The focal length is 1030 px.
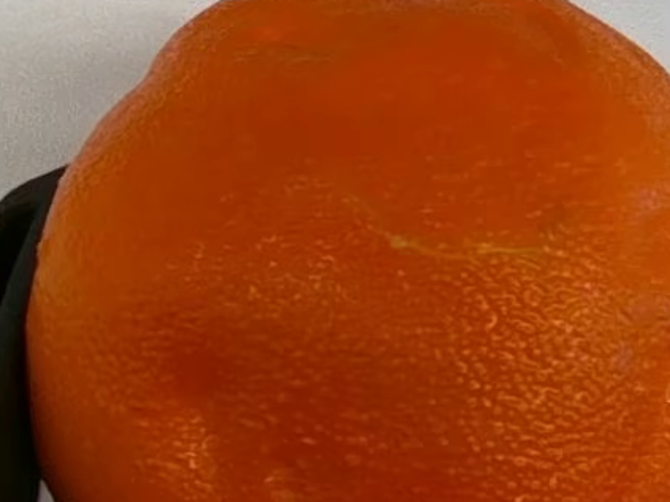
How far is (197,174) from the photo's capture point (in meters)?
0.084

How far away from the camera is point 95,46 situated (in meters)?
0.157

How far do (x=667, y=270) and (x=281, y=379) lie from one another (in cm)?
3.2

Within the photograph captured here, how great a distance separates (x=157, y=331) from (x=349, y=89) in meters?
0.026

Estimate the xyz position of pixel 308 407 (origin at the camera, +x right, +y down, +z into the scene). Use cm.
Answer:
(-0.2, 1.2, 7.8)

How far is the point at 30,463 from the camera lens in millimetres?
95

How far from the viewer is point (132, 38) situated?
15.8cm

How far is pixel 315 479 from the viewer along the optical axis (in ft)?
0.258

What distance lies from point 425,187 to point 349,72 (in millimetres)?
14

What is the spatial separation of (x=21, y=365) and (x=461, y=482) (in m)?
0.043

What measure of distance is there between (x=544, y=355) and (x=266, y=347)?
0.069 feet

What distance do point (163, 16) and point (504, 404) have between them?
103 mm

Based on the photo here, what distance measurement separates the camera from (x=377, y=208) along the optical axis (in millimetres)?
80

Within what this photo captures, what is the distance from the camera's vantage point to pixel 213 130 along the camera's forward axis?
0.086 metres

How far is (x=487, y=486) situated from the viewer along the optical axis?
77 mm

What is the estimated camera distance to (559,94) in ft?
0.289

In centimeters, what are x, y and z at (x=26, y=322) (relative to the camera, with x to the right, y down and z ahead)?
(-2.9, 0.7, 9.5)

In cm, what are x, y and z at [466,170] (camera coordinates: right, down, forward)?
(1.0, -0.6, 8.2)
